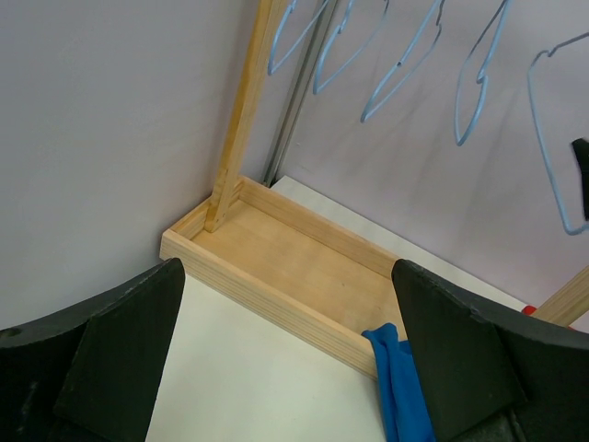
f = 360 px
Operator: Distance from camera: which is greater, pixel (x=540, y=37) or pixel (x=357, y=169)?
Robot: It would be pixel (x=357, y=169).
Operator: farther from camera: pixel (x=460, y=308) than pixel (x=566, y=227)?
Robot: No.
Operator: What depth does the camera see pixel (x=268, y=332) at in inches?
Robot: It's 20.2 in away.
Operator: Find the distance between pixel (x=99, y=308) and the camera. I need it in inches.
Robot: The camera is 3.6 in from pixel (x=99, y=308).
